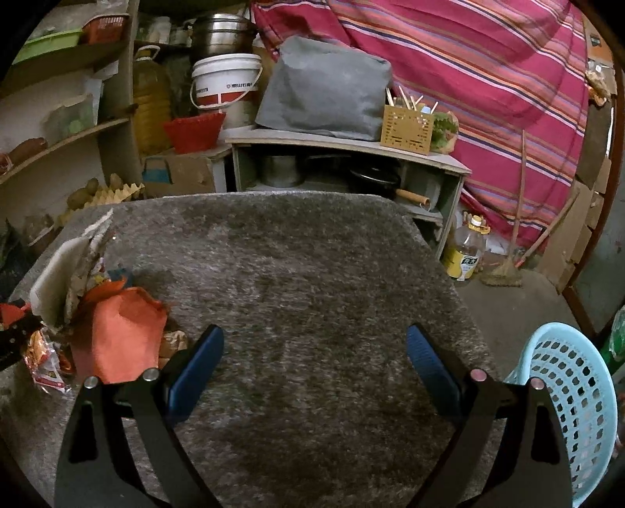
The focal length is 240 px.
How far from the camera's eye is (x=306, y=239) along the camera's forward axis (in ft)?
1.007

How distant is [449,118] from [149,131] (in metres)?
1.137

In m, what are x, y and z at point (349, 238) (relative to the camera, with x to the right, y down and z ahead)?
(0.047, -0.023, 0.310)

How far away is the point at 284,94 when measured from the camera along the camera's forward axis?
0.723 metres

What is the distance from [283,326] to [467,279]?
42.19 inches

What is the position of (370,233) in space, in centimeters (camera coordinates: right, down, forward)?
(7.8, -3.2, 32.1)

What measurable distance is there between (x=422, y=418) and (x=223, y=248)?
10.94 inches

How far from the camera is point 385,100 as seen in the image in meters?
0.621

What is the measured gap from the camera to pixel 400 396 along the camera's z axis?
147 millimetres

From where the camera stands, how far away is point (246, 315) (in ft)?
0.680

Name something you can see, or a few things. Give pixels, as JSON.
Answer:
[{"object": "light blue basket", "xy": [566, 398]}]

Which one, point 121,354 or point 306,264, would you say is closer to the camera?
point 121,354

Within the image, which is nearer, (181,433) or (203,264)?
(181,433)

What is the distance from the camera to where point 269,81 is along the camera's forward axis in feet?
2.390

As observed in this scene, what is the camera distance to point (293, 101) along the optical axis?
0.712 metres

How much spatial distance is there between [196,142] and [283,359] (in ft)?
2.522

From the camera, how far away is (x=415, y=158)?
0.600 m

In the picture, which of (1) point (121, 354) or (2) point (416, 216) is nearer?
(1) point (121, 354)
